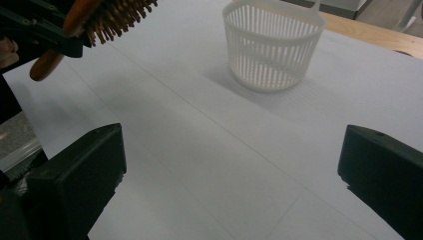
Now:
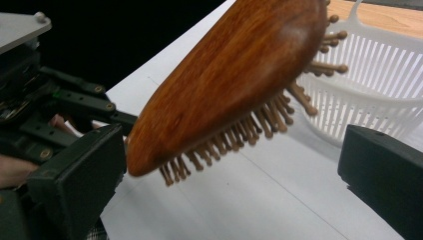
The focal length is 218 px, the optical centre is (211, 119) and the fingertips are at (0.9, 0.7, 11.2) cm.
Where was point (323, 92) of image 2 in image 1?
[244, 40]
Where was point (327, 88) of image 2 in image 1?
[246, 35]
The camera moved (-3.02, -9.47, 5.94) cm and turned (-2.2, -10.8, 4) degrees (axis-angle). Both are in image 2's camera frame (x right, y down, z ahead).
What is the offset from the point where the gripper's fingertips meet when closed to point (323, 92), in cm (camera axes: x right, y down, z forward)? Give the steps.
Same point in image 1: (244, 40)
Lens distortion: small
Corrected for the turn = (244, 40) rotated by (2.2, 10.8, -4) degrees = (282, 23)
Disparity in y = 23 - 92 = -69 px
Pixels from centre = 23 - 119 = -96 px
Depth = (focal length * move down - pixels from centre * move ahead) / disparity = (218 * (-9.47) - (-96) * 5.94) / (-69) = (-2064.46 - (-570.24)) / (-69) = -1494.22 / (-69) = 21.7 cm
Right of the camera ~ 11.4 cm
Down from the camera ~ -2.7 cm
From the fingertips = (right, down, depth) - fingertips = (11.4, -2.7, 21.7) - (0.9, 0.7, 11.2) = (10.5, -3.4, 10.5) cm
Would the fingertips close on that exact spot? no
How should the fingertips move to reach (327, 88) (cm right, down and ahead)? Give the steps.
Same point in image 1: (246, 35)
Lens distortion: small
Corrected for the turn = (246, 35) rotated by (2.2, 10.8, -4) degrees = (284, 17)
Disparity in y = 17 - 88 = -71 px
Pixels from centre = 17 - 119 = -102 px
Depth = (focal length * move down - pixels from centre * move ahead) / disparity = (218 * (-9.47) - (-102) * 5.94) / (-71) = (-2064.46 - (-605.88)) / (-71) = -1458.58 / (-71) = 20.5 cm
Right of the camera = (x - centre x) * depth / focal length = (327 - 211) * 20.5 / 218 = 10.9 cm
Down from the camera = (y - centre y) * depth / focal length = (88 - 119) * 20.5 / 218 = -2.9 cm
From the fingertips = (right, down, depth) - fingertips = (10.9, -2.9, 20.5) - (0.9, 0.7, 11.2) = (10.0, -3.6, 9.3) cm
Would the fingertips close on that exact spot? no
